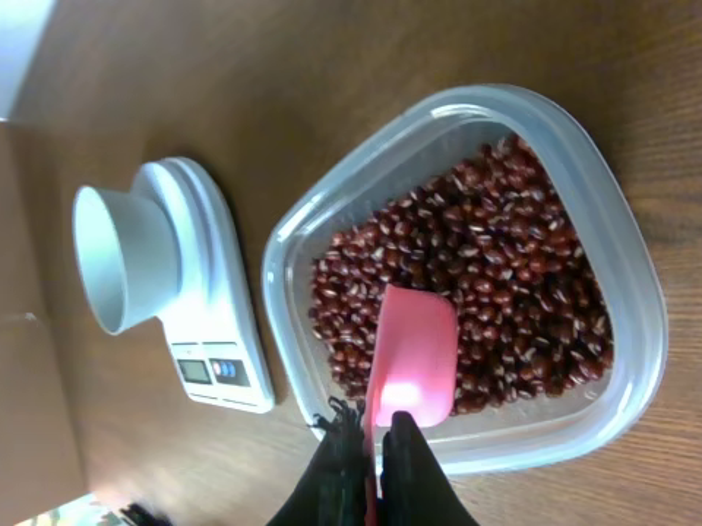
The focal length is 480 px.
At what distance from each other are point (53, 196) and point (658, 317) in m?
0.947

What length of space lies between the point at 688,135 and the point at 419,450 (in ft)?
0.497

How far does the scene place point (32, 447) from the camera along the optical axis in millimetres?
1009

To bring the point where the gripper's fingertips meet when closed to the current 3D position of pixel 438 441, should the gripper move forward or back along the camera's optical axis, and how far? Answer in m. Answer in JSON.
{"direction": "forward", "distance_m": 0.076}

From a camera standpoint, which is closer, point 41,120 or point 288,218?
point 288,218

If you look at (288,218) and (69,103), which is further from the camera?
(69,103)

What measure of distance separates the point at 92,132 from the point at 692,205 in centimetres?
66.9

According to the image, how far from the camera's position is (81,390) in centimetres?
93.1

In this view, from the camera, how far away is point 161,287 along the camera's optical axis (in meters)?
0.376

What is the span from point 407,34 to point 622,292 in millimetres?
179

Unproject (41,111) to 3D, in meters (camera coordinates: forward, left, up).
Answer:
(0.812, 0.507, 0.249)

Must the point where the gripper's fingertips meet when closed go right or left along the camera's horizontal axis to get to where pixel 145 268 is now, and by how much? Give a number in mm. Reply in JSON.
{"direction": "left", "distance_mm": 158}

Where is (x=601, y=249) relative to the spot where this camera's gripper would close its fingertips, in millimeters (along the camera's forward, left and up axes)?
(17, -55, 38)

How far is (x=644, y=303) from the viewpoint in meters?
0.110

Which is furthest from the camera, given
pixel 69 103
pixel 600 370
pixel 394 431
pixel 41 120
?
pixel 41 120

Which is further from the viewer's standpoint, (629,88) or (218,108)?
(218,108)

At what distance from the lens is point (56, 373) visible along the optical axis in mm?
1049

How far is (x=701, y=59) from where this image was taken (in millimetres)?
148

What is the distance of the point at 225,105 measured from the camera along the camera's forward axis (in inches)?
14.81

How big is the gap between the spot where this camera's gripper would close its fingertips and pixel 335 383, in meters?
0.132

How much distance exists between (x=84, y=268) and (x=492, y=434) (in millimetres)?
398

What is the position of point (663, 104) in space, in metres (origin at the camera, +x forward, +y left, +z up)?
(0.158, -0.110, 0.056)

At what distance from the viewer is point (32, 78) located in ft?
2.685

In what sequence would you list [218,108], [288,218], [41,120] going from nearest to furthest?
[288,218]
[218,108]
[41,120]

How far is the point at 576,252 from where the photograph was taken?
160 mm

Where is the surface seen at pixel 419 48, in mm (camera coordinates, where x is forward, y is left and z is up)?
(232, -34, 106)

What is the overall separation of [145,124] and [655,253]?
1.588 feet
